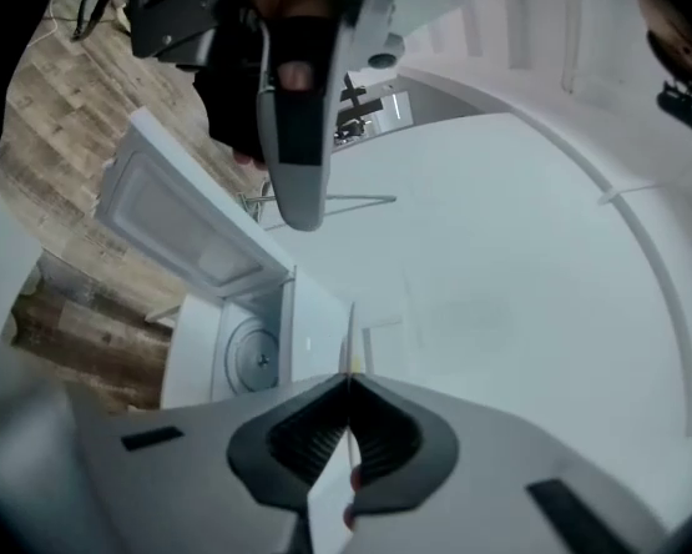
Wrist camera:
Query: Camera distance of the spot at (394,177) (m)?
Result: From where the picture was taken, the spot at (394,177) is about 0.901 m away.
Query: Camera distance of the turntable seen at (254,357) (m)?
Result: From where the picture was taken, the turntable seen at (254,357) is about 0.456 m away.
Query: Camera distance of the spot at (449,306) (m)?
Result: From where the picture was taken, the spot at (449,306) is about 0.547 m away.
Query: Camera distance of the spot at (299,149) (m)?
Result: From where the picture was taken, the spot at (299,149) is about 0.071 m away.
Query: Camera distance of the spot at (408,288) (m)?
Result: From where the picture was taken, the spot at (408,288) is about 0.623 m away.
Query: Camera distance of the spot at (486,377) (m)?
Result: From where the picture was taken, the spot at (486,377) is about 0.417 m away.
